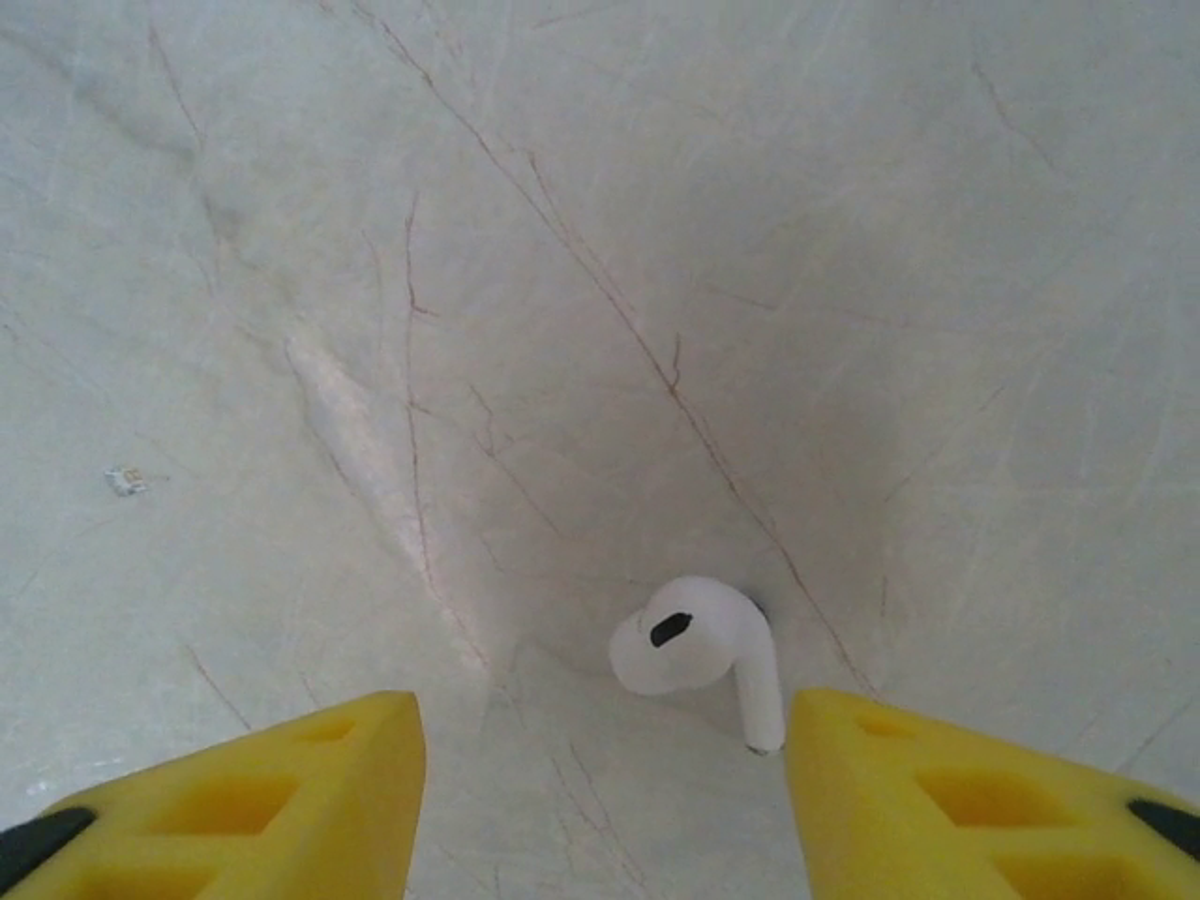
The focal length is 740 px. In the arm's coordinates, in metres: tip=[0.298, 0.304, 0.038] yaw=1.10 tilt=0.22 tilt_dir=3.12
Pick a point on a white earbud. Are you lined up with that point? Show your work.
White earbud: pixel (696, 647)
Going straight down, the gripper lands at: (617, 632)
Error right in the image ~ 0.013 m
Error up in the image ~ 0.002 m
Image right, in the arm's axes = (cos(yaw), sin(yaw)) = (cos(1.10), sin(1.10)) = (0.454, 0.891)
Image up, in the arm's axes = (-sin(yaw), cos(yaw)) = (-0.891, 0.454)
Move = error right * image right + error up * image up = 0.013 * (0.454, 0.891) + 0.002 * (-0.891, 0.454) = (0.004, 0.012) m
Target = tip + move = (0.298, 0.304) + (0.004, 0.012) = (0.302, 0.316) m
Length of the move = sqrt(0.004**2 + 0.012**2) = 0.013 m
Lined up (within 0.02 m)? 0.013 < 0.02, so yes
